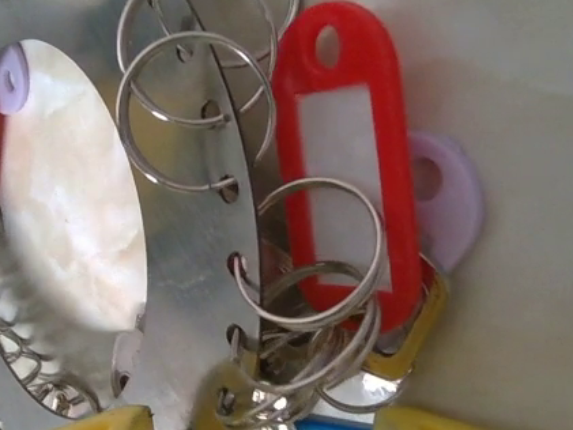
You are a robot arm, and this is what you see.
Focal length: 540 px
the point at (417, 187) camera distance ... 7.9 cm
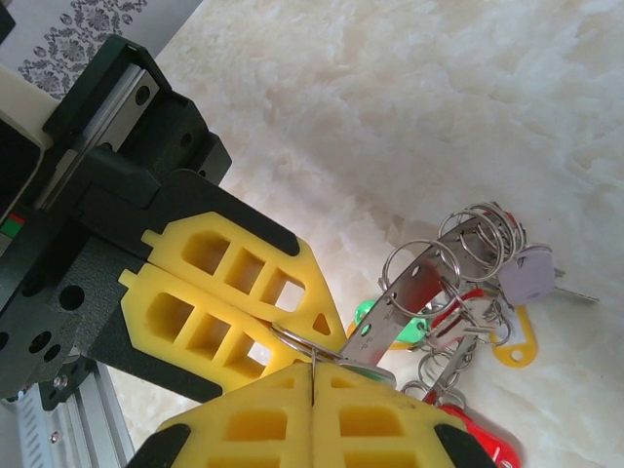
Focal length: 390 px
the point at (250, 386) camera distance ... 7.7 cm
